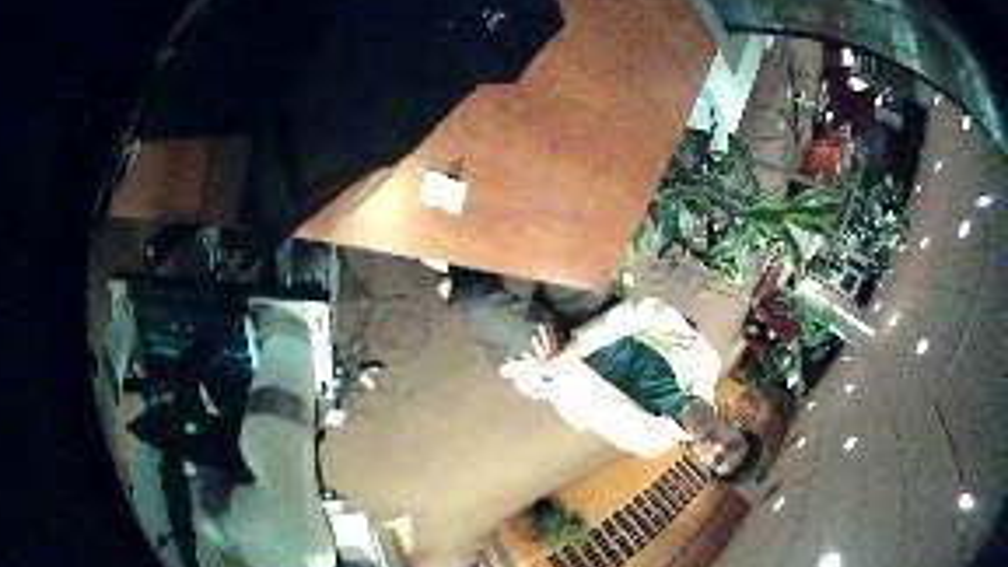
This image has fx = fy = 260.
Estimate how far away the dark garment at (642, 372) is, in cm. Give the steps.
True size ≈ 17.5 cm
Edge pixels: (625, 395), (657, 353)
Size in pixels = √((657 − 625)² + (395 − 353)²) = 53 px
Distance from the camera = focal length × true size ÷ size in pixels = 260 × 17.5 ÷ 53 = 85.8 cm
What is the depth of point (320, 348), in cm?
30.4
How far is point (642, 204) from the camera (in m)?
0.470
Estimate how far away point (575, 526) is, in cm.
326.2
